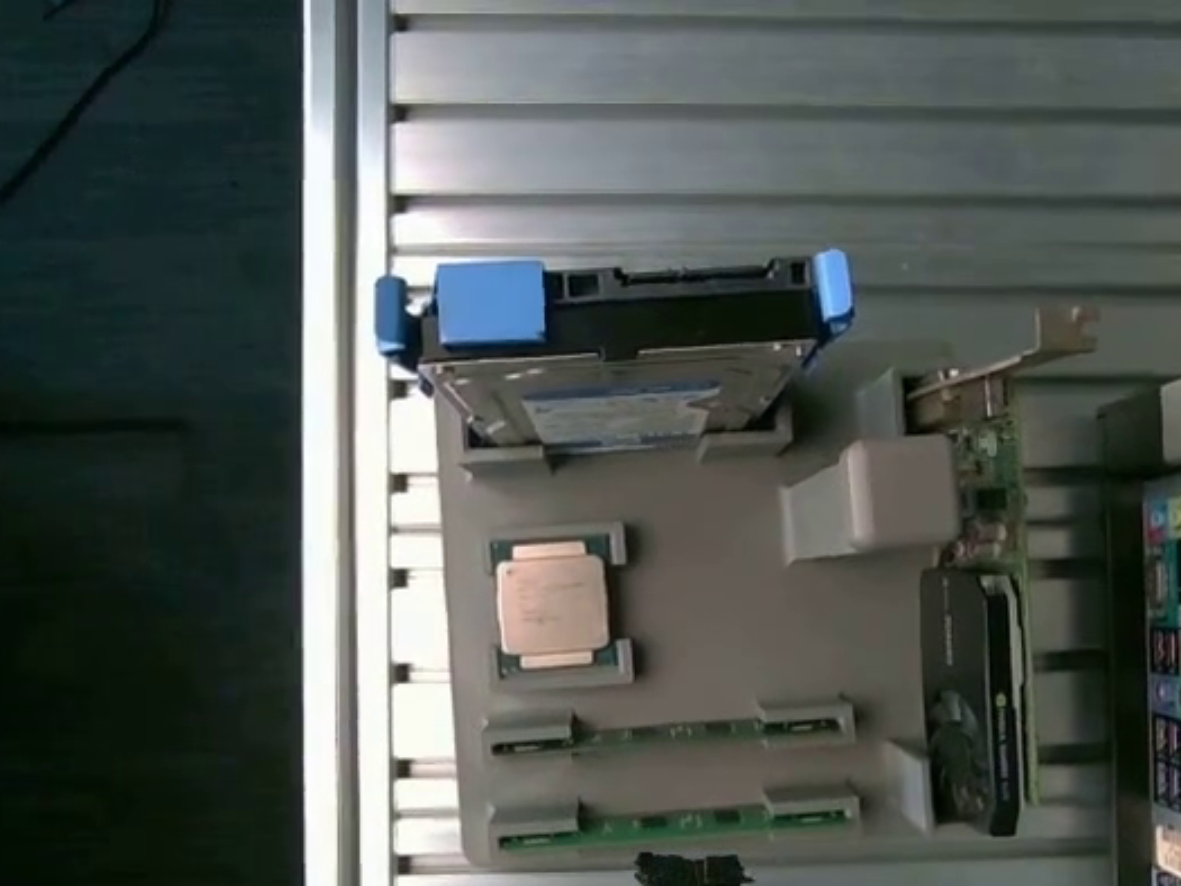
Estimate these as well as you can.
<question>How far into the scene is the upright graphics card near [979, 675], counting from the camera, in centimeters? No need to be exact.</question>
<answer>30 centimeters</answer>
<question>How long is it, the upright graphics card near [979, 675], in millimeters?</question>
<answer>90 millimeters</answer>
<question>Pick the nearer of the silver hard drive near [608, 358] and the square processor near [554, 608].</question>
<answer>the silver hard drive</answer>
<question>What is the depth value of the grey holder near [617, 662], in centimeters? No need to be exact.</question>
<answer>35 centimeters</answer>
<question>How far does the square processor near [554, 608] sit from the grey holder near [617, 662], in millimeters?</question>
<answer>33 millimeters</answer>
